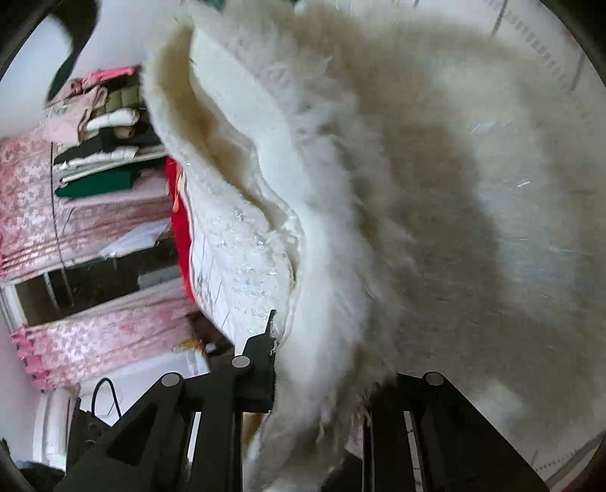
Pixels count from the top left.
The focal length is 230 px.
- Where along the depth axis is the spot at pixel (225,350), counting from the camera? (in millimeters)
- 2077 mm.
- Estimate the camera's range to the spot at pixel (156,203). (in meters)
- 1.693 m.
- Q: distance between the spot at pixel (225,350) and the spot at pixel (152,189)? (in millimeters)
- 1628 mm.
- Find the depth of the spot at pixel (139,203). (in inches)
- 62.4 in.
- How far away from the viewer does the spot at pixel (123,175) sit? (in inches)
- 55.0 in.
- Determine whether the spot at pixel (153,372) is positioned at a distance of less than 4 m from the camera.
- Yep.
